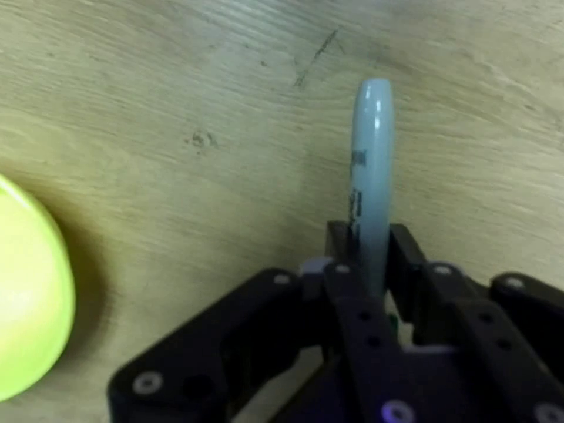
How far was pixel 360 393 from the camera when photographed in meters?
0.073

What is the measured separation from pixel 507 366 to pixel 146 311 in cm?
30.1

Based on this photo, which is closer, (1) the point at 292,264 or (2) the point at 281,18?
(2) the point at 281,18

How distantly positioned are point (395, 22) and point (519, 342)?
0.247 metres

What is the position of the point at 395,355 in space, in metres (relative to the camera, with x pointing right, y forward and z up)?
(0.022, 0.085, -0.028)

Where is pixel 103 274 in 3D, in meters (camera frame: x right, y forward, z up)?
(-0.137, 0.331, -0.048)

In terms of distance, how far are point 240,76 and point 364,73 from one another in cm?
8.4

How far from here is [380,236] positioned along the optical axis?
0.154 m

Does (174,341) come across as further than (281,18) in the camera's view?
No

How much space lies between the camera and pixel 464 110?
29.7cm

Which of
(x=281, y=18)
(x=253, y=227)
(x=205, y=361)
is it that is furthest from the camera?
(x=253, y=227)

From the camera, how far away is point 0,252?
32.1 cm

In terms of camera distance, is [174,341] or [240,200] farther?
[240,200]

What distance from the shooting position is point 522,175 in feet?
1.013

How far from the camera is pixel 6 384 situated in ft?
0.888

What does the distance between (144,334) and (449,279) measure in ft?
0.926

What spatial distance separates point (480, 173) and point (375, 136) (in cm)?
18.9

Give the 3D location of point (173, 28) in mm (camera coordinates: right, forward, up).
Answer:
(-72, 285, 121)

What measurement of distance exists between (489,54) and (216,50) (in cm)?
18.2

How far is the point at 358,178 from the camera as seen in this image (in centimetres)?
15.6

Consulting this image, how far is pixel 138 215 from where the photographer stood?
318 millimetres

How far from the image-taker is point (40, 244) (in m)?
0.319

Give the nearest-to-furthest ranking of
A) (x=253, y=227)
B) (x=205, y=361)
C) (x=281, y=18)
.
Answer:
(x=205, y=361), (x=281, y=18), (x=253, y=227)
